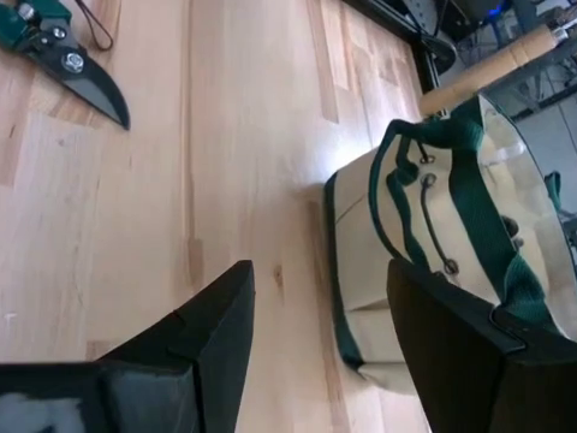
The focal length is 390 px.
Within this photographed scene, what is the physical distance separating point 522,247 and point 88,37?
36.1 cm

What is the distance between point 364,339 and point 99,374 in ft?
0.887

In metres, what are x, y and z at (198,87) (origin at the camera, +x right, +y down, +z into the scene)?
(-0.071, -0.102, 0.308)

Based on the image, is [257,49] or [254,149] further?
[257,49]

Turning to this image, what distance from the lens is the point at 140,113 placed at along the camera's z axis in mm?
268

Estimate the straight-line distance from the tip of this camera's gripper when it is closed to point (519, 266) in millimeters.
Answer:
141

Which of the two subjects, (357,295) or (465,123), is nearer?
(465,123)

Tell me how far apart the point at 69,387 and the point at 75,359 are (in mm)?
196

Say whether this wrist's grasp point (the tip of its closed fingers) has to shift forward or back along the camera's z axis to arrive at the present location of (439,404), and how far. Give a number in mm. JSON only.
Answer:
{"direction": "back", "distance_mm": 30}

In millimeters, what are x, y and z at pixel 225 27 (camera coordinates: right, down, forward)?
(-57, -170, 349)

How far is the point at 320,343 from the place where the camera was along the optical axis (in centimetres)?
29.5

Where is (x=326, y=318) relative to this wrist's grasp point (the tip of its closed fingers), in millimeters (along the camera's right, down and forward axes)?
(18, 62, 197)

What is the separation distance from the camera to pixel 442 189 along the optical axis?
22.7 cm

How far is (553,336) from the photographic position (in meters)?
0.065

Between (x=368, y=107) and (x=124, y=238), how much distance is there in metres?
0.321

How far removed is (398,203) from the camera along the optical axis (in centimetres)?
24.3

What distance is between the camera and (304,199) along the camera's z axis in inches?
13.27

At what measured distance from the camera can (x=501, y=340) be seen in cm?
6.3

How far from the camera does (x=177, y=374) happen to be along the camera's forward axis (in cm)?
5.3

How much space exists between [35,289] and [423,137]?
230mm

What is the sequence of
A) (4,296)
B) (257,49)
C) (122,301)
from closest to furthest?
(4,296) → (122,301) → (257,49)

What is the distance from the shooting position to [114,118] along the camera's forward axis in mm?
254

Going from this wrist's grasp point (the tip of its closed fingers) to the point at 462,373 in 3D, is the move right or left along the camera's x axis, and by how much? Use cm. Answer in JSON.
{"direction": "right", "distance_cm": 1.9}

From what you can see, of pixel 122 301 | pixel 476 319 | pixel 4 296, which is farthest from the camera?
pixel 122 301

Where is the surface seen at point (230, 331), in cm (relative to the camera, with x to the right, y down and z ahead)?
(-1.1, 2.2, 7.7)

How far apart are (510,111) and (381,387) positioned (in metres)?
3.626
